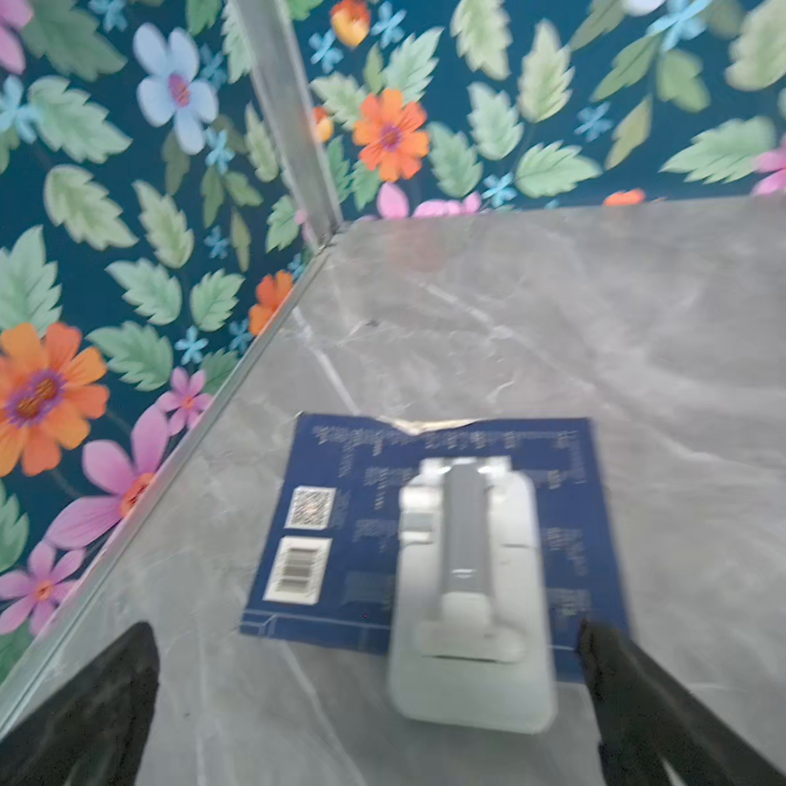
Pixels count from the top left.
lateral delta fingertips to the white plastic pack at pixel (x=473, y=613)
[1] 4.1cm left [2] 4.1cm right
2
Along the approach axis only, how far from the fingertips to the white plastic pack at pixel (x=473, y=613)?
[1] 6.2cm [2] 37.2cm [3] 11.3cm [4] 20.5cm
1
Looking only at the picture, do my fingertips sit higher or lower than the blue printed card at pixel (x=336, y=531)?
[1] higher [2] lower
2
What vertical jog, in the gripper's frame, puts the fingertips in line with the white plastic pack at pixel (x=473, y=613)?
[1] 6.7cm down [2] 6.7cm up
1
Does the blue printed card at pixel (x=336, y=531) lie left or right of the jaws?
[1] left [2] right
1
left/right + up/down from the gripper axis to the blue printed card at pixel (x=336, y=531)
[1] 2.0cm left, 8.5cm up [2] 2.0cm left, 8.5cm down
2
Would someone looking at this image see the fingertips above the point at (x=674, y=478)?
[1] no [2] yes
1
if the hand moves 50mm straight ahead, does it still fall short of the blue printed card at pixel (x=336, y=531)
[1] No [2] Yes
2
